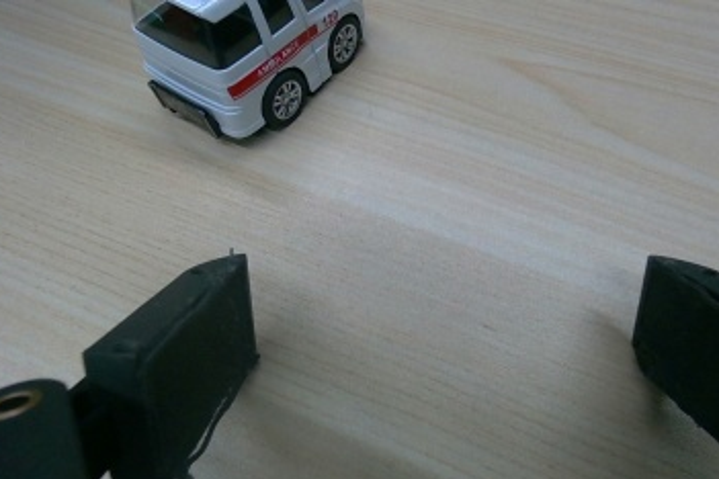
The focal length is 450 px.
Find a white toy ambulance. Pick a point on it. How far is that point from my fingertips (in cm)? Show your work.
Where the fingertips would meet: pixel (437, 271), depth: about 11.2 cm
White toy ambulance: pixel (244, 56), depth: about 10.9 cm
Forward = object depth - fingertip depth = 10.9 - 11.2 = -0.3 cm
Right of the fingertips: about -4.8 cm
Down from the fingertips: about -5.3 cm
Distance = sqrt(forward^2 + right^2 + down^2) = sqrt((-0.3)^2 + (-4.8)^2 + (-5.3)^2) = 7.2 cm
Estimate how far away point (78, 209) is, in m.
0.119
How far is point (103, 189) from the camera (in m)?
0.122
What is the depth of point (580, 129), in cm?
13.0
